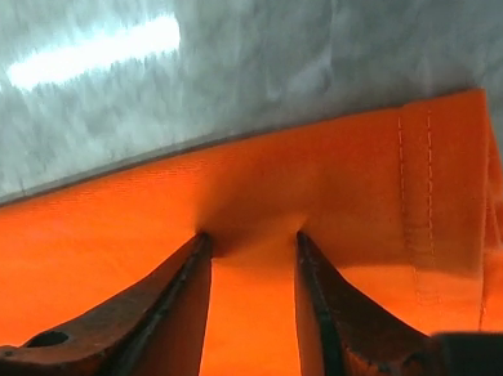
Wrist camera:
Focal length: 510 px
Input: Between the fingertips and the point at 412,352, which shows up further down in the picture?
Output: the point at 412,352
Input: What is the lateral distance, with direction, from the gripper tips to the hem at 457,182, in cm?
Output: right 5.2 centimetres
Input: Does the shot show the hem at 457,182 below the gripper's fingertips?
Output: no
